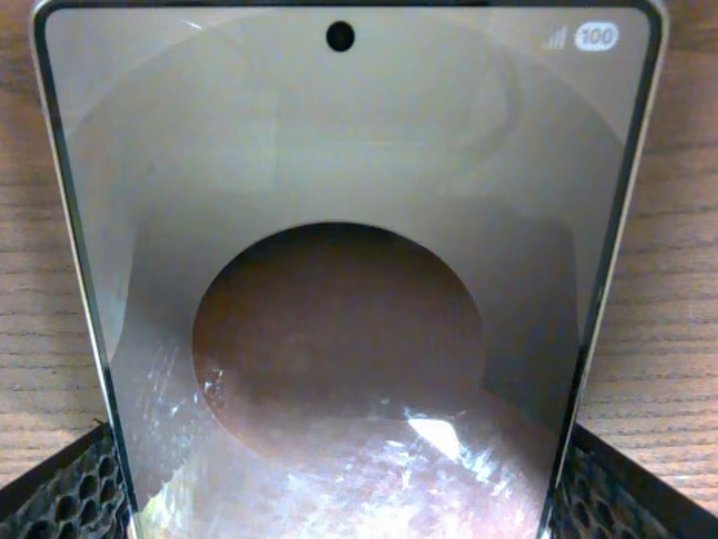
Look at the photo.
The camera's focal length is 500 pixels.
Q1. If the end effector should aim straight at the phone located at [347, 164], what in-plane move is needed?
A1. right 0.4 centimeters, up 5.6 centimeters

